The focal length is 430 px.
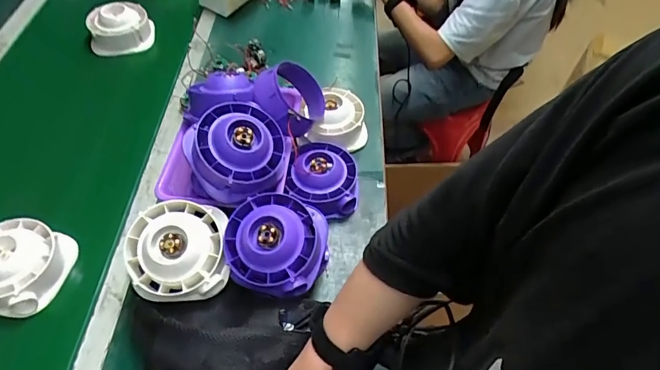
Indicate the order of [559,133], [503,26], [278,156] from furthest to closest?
[503,26]
[278,156]
[559,133]

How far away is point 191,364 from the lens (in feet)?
1.731

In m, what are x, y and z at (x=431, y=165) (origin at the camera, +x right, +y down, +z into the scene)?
(0.315, -0.061, 1.343)

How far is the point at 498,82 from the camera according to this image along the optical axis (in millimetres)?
1183

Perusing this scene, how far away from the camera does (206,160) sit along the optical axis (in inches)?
23.74

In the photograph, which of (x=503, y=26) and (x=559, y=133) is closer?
(x=559, y=133)

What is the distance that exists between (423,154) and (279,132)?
0.936 m

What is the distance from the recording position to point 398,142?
54.82 inches

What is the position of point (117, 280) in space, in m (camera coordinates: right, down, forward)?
(-0.318, 0.144, 0.651)

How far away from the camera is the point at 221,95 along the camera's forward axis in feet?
2.270

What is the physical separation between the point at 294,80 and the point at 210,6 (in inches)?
18.81

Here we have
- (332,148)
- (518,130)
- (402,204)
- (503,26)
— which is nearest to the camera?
(518,130)

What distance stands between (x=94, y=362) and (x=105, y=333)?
1.52 inches

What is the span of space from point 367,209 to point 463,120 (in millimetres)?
771

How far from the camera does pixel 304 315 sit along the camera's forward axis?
0.564 metres

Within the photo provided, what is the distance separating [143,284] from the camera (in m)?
0.574

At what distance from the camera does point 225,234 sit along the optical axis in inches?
23.65

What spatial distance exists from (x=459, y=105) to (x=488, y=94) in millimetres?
83

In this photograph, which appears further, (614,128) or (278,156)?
(278,156)

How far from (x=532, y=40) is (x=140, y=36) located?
0.937 metres

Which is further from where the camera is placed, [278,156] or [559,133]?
[278,156]

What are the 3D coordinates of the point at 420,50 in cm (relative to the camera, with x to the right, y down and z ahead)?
(22.9, -34.1, 110.1)

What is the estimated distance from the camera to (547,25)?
1.083 meters
